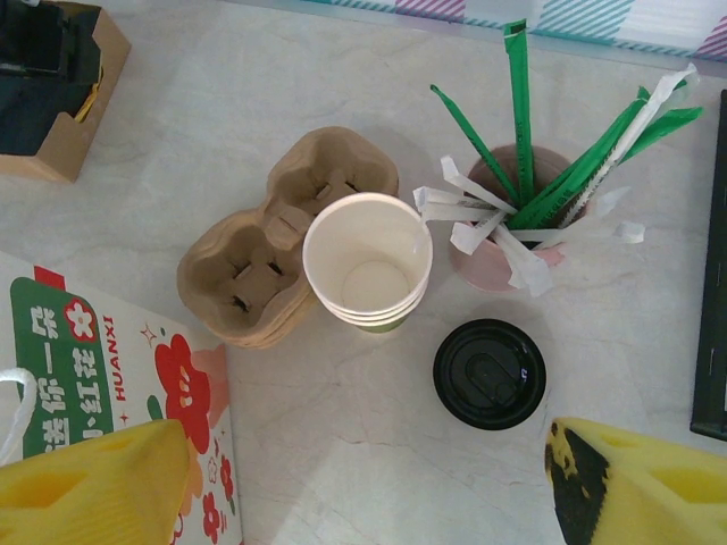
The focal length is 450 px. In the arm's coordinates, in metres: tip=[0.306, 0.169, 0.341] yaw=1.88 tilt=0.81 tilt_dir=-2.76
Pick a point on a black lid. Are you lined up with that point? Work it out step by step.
Black lid: pixel (489, 363)
Going straight down, the gripper lands at: (390, 437)
Gap right in the picture: about 0.087 m
Gap up in the picture: about 0.060 m
Picture right, in the arm's axes = (cos(yaw), sin(yaw)) = (cos(1.88), sin(1.88)) = (-0.304, 0.953)
Picture up, in the arm's axes = (-sin(yaw), cos(yaw)) = (-0.953, -0.304)
Move = gap right * picture right + gap up * picture up = 0.087 * (-0.304, 0.953) + 0.060 * (-0.953, -0.304) = (-0.084, 0.065) m
Goal = tip + move = (0.306, 0.169) + (-0.084, 0.065) = (0.222, 0.234) m
Length of the move = sqrt((-0.084)^2 + 0.065^2) = 0.106 m
Lined up (within 0.02 m)? 0.106 >= 0.02, so no
